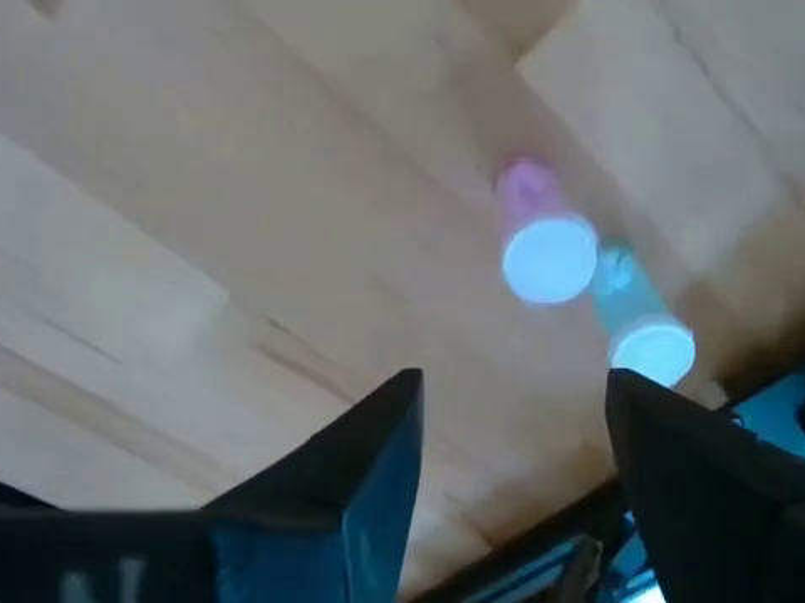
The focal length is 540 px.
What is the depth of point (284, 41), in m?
0.182
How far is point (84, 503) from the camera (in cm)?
31.3
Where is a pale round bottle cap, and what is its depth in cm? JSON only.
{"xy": [550, 250], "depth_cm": 15.6}
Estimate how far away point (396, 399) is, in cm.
8.7
